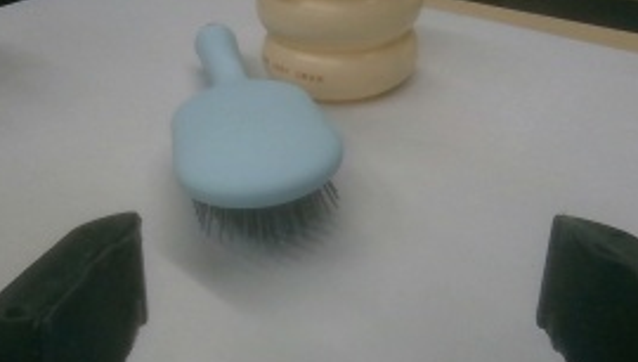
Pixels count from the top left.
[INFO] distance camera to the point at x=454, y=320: 192 mm
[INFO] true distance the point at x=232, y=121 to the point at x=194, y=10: 286 mm
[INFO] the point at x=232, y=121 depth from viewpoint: 232 mm
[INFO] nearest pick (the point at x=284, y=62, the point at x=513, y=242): the point at x=513, y=242
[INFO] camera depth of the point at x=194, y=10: 475 mm
